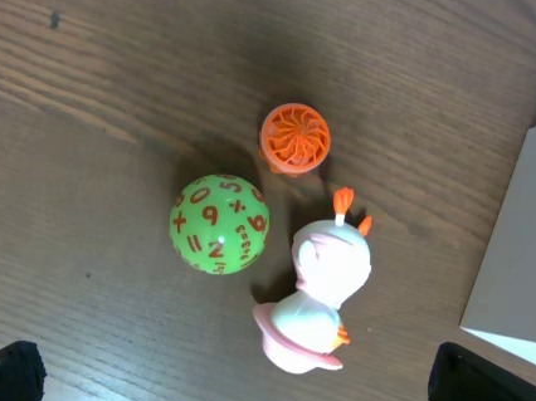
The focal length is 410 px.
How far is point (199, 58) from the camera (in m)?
0.322
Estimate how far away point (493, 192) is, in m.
0.340
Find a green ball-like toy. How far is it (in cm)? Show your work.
Position in the image: (219, 213)
Opposite edges: (170, 224), (268, 224)
Span in the image = 268 - 170 = 98 px
True span ≈ 6.1 cm
Depth = focal length * true span / span in the image = 410 * 6.1 / 98 = 25.5 cm
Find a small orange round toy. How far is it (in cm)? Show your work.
Position in the image: (295, 132)
Opposite edges: (260, 131), (329, 147)
Span in the image = sqrt((329 - 260)^2 + (147 - 131)^2) = 71 px
True span ≈ 5.2 cm
Depth = focal length * true span / span in the image = 410 * 5.2 / 71 = 30.0 cm
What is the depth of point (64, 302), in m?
0.288
